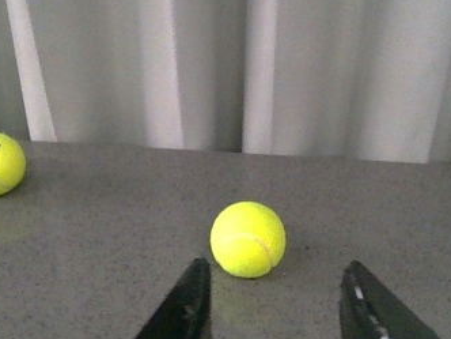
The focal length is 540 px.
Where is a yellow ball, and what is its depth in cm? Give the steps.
Pixel: (249, 237)
Endpoints: (248, 202), (248, 277)
Apparent size = 277 - 202 = 75 px
Real size: about 6.6 cm
Distance from the camera = focal length * real size / apparent size = 540 * 6.6 / 75 = 47.5 cm
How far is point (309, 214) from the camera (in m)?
0.59
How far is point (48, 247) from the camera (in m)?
0.54
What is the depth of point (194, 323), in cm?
8.0
